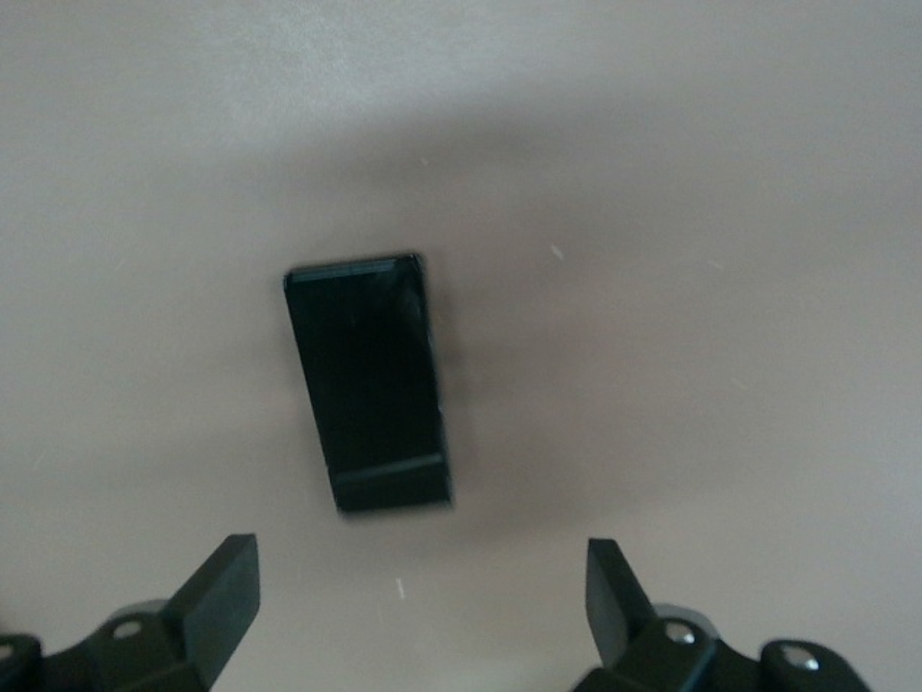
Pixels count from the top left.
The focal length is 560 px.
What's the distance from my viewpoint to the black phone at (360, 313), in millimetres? 287 millimetres
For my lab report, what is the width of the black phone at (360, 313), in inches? 2.7 inches
